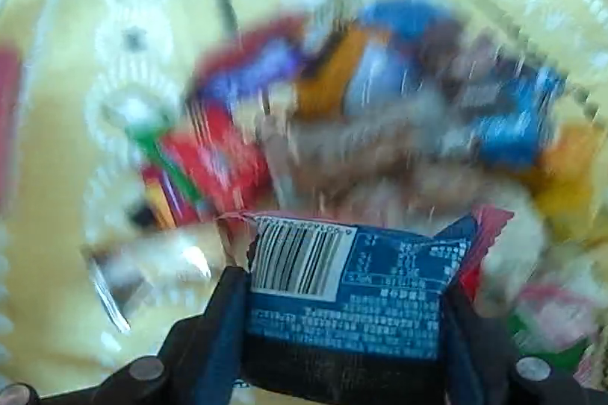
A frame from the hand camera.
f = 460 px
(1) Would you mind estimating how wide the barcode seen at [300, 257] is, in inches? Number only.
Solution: 0.8
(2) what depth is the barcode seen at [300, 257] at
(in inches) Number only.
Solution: 4.0
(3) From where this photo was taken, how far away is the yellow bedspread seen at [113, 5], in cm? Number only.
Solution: 39.7
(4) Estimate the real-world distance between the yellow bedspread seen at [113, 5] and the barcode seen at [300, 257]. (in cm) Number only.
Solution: 40.6
